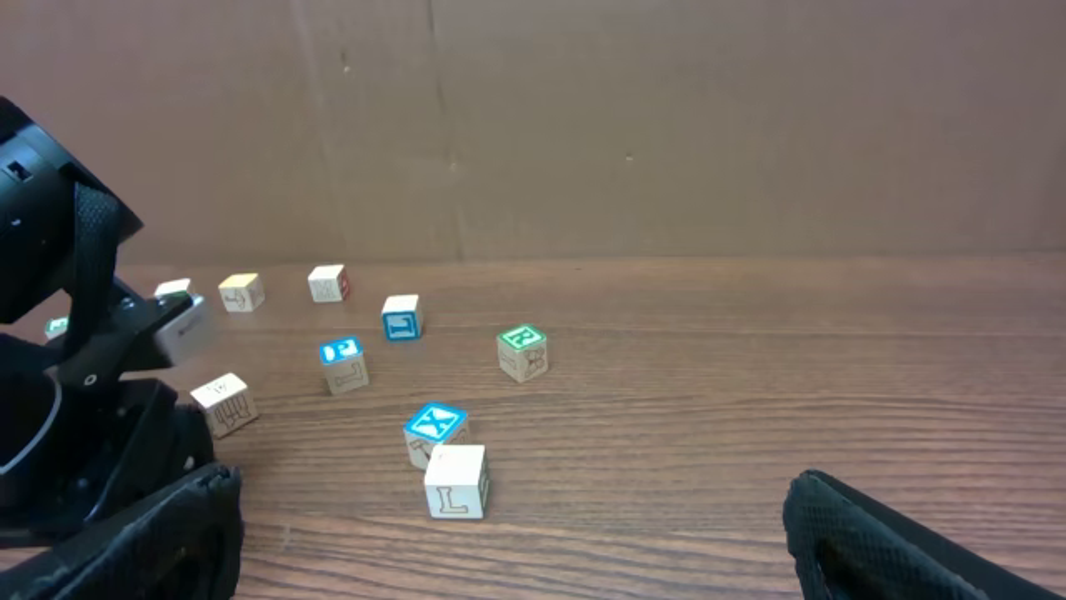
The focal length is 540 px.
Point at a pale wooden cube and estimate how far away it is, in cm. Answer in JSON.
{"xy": [457, 474], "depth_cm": 29.9}
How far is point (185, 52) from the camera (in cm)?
58.4
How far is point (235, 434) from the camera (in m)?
0.387
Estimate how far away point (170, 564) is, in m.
0.073
